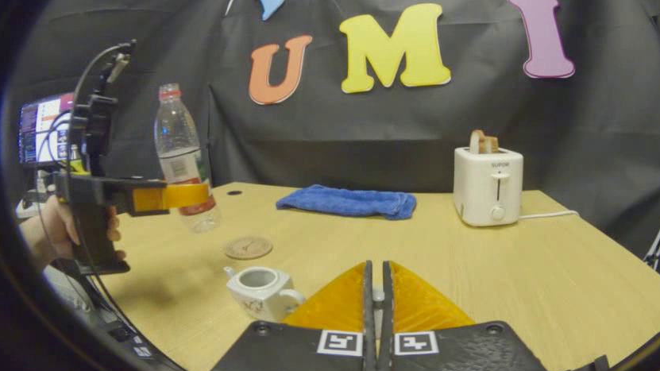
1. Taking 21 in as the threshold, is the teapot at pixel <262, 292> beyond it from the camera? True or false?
false
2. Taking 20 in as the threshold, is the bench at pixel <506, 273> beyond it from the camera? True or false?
false
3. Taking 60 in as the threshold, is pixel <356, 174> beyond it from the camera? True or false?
false
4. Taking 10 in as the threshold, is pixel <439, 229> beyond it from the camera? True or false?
true
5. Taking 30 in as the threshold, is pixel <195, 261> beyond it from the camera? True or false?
false
